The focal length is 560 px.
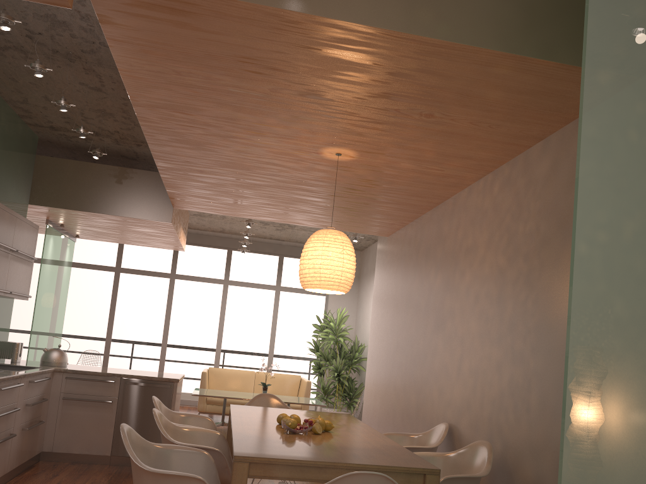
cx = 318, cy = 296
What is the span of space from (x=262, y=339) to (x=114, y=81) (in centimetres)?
681

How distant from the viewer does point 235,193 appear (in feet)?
18.1

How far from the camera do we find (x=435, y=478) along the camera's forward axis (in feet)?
9.08

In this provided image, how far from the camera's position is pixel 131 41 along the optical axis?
2808mm

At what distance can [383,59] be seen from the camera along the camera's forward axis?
2.74 m

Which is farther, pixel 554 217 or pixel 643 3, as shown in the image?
pixel 554 217

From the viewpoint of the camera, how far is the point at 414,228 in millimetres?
5880

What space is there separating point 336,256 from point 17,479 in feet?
10.9

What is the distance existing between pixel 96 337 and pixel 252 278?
3099 millimetres

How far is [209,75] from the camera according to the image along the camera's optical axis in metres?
3.10

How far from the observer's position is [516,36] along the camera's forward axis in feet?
8.50

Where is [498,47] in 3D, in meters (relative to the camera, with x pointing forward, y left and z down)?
(2.57, -0.83, -1.15)

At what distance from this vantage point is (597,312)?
4.55ft

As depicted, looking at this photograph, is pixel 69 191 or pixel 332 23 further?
pixel 69 191

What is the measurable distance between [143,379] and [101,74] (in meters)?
2.85

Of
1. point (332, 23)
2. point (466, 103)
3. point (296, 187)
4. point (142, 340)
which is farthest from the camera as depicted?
point (142, 340)

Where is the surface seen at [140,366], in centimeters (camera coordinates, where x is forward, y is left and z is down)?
(1050, 337, 133)

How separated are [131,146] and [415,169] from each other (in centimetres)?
355

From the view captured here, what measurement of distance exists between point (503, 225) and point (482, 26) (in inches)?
64.3

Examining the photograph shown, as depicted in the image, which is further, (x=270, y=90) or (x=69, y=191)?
(x=69, y=191)

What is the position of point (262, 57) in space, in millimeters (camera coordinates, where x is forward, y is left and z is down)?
(2834, 285, -1218)

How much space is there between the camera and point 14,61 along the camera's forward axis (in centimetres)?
448

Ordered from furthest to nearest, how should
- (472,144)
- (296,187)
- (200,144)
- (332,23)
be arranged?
(296,187) → (200,144) → (472,144) → (332,23)
